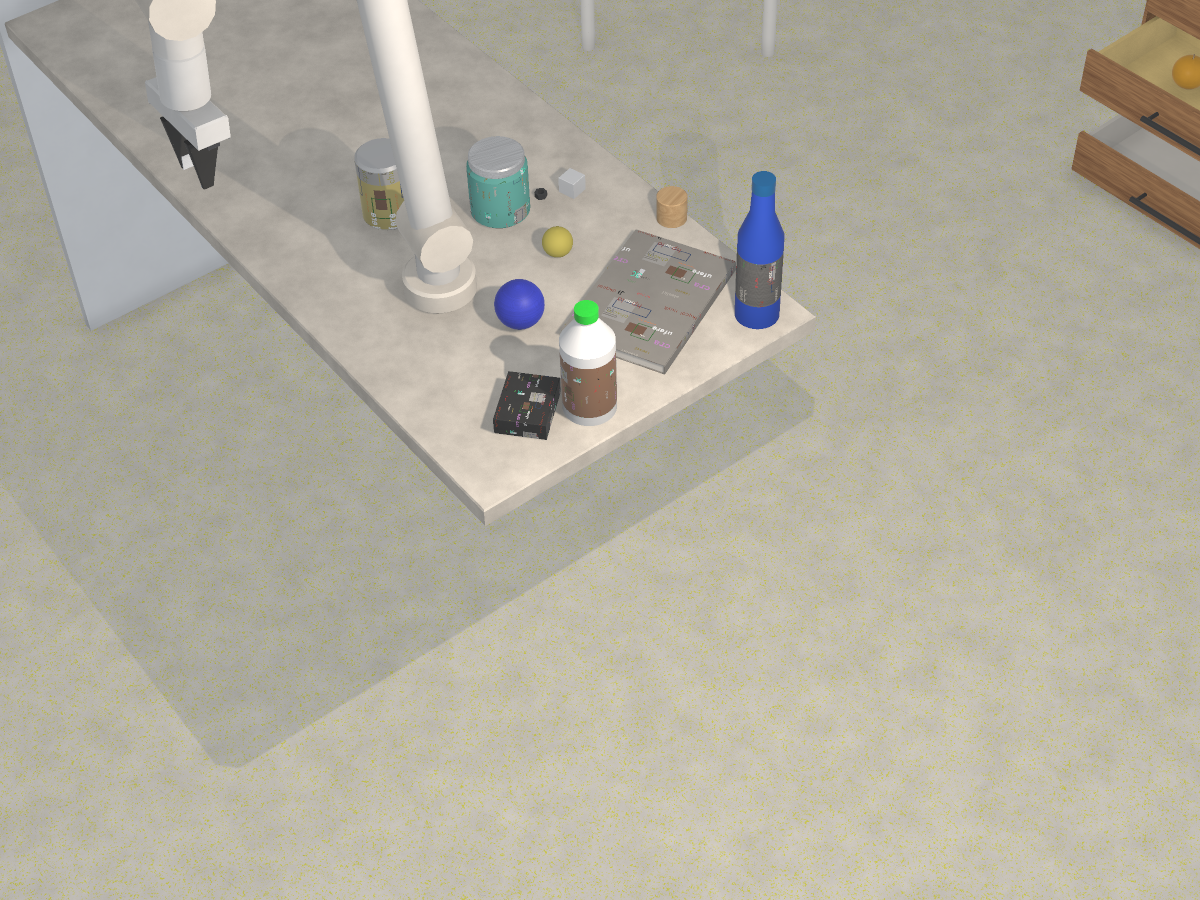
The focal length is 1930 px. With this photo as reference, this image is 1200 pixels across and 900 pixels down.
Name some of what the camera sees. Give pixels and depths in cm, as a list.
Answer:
- cube (572,183): 270.9 cm
- cylinder (671,207): 265.2 cm

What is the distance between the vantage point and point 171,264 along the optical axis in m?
3.57

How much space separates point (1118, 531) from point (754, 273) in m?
1.02

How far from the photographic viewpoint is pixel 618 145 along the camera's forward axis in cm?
386.7

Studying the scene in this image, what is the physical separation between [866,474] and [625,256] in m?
0.82

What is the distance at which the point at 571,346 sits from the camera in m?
2.35

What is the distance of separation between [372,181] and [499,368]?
1.108 feet

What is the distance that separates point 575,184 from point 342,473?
2.684 ft

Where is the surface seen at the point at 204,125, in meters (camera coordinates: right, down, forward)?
(-0.446, -0.366, 2.173)

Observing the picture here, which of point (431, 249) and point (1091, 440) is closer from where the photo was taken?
point (431, 249)

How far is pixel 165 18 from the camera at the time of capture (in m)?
2.07

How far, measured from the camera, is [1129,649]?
300.4 centimetres

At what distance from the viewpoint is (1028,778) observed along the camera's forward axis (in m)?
2.85

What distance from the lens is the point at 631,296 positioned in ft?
8.42

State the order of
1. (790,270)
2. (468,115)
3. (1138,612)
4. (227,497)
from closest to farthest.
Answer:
(468,115) → (1138,612) → (227,497) → (790,270)

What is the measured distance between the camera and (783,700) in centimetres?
295.4

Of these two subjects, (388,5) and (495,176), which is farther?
(495,176)

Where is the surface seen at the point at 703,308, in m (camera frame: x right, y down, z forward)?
(0.137, -0.187, 2.549)
